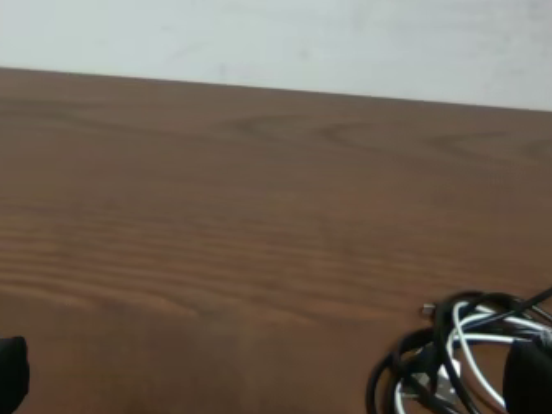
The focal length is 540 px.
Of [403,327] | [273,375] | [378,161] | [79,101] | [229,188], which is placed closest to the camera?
[273,375]

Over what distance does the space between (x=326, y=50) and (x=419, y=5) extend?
0.103 metres

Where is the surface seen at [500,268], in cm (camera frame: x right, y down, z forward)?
(15.5, 4.2, 37.3)

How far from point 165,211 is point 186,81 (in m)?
0.230

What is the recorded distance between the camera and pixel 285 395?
0.913ft

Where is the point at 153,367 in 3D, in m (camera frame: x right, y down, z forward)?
(-0.064, 0.084, 0.284)

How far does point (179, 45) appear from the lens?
0.550m

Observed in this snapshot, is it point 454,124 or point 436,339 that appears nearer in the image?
point 436,339

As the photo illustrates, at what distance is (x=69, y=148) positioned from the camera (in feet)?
1.486

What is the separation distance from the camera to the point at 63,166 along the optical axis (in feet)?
1.406

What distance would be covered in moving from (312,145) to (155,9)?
0.708 feet

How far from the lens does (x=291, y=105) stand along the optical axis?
554mm

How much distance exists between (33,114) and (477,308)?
418mm

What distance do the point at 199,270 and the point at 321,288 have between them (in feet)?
0.257

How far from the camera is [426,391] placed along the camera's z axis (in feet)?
0.913

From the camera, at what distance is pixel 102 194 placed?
0.402m

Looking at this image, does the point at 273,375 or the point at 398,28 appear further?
the point at 398,28

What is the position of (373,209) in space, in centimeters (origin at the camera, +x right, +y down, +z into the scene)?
(7.6, 0.1, 41.7)

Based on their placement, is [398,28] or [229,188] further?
[398,28]

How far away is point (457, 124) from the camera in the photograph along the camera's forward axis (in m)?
0.553

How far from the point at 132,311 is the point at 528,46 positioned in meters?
0.478

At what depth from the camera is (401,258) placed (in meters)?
0.372

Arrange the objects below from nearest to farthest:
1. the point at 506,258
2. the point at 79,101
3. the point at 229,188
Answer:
the point at 506,258 → the point at 229,188 → the point at 79,101
